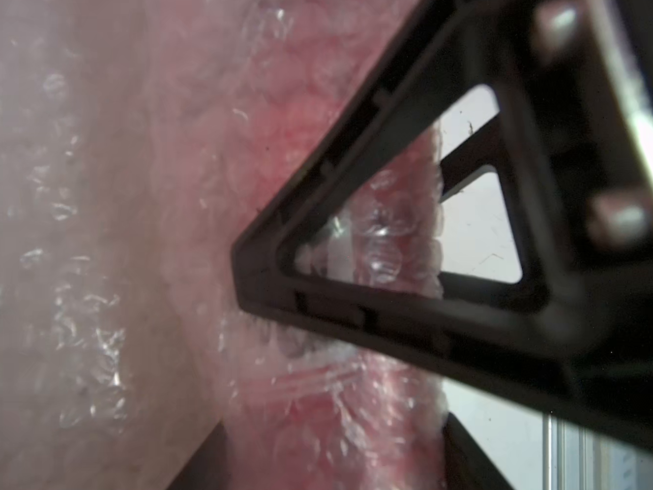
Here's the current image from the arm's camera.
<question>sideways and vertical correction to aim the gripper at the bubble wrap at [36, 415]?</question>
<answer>7.4 centimeters to the left, 1.5 centimeters up</answer>
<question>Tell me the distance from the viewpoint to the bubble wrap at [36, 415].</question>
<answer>8.2 centimeters</answer>
